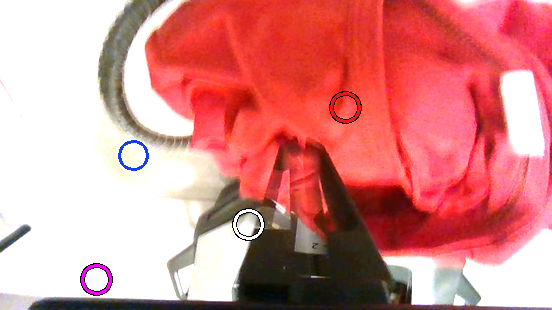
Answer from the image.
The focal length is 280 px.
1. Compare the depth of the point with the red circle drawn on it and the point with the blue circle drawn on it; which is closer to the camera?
The point with the red circle drawn on it
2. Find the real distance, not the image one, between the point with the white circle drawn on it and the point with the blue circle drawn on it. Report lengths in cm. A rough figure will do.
About 43 cm
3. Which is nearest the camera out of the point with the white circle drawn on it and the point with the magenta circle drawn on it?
The point with the white circle drawn on it
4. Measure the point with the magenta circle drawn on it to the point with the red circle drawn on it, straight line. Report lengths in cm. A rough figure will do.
About 123 cm
